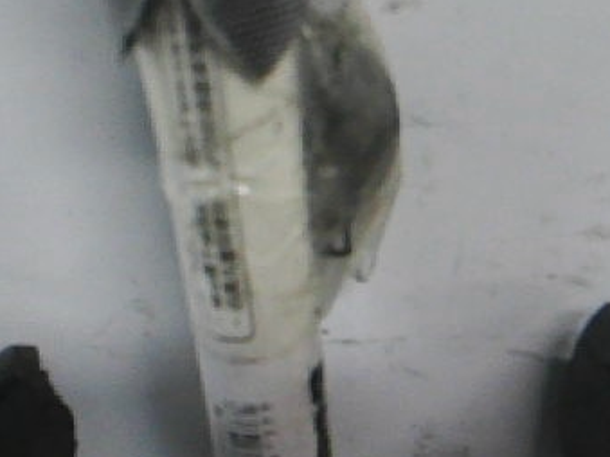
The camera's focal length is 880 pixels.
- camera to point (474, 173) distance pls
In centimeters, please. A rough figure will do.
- 12 cm.
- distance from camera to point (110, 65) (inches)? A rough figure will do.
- 5 in.
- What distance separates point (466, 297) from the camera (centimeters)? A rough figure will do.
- 12 cm.
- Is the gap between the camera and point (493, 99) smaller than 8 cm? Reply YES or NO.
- NO.
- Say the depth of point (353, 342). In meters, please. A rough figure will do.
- 0.13 m.
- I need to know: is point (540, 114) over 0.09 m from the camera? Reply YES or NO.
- YES.
